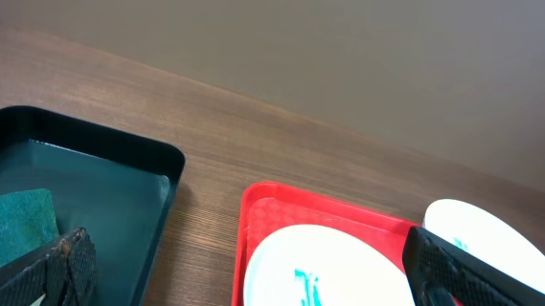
Q: If you were moving the black tray at x=107, y=170 instead, would you move it right or left, as the camera sees it, to put it dead centre?
A: right
Q: For someone facing the lens head-on, which arm, left or right, could reach the black tray at x=107, y=170 without crossing their body?
A: right
Q: Which vertical edge of the picture, right or left, is nearest to the sponge at x=10, y=225?
A: left
